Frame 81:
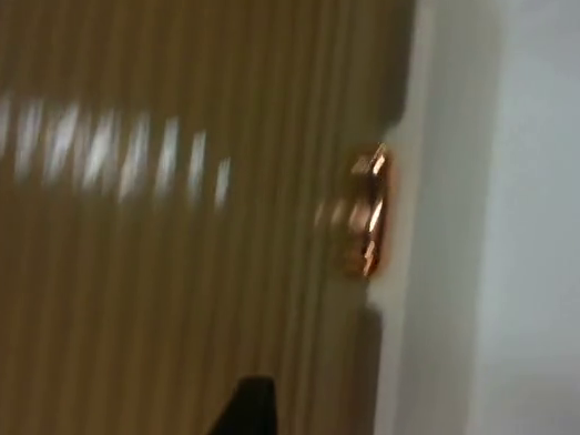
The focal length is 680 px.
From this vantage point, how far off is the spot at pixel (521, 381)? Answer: approximately 337mm
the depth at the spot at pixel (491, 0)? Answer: approximately 371mm
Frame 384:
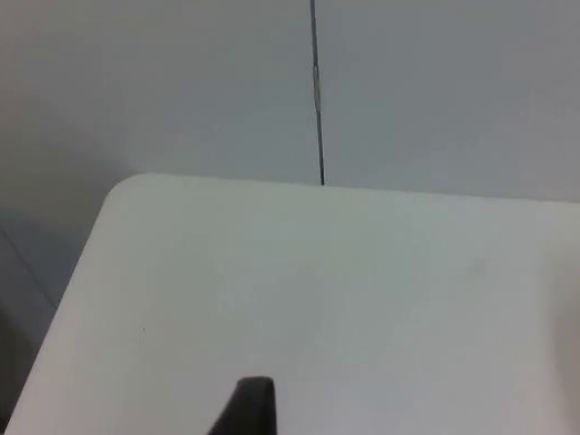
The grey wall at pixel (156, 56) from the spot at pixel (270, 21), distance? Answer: approximately 111mm
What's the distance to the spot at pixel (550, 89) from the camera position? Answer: approximately 550mm
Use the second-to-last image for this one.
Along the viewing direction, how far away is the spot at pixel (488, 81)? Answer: approximately 361mm
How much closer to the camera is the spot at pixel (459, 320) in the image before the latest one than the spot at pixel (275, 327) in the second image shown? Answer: 226mm
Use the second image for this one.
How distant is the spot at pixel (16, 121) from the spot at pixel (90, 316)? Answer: approximately 225mm
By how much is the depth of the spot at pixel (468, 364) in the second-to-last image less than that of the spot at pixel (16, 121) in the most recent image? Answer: 336mm
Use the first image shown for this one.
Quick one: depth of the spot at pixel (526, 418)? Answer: approximately 334mm
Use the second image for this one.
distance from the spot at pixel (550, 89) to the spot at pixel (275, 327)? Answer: approximately 297mm
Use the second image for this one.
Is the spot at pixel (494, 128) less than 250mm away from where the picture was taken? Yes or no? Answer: no
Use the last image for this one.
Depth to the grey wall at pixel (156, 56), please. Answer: approximately 593mm
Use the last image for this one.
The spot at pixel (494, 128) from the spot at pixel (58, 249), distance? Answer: approximately 547mm
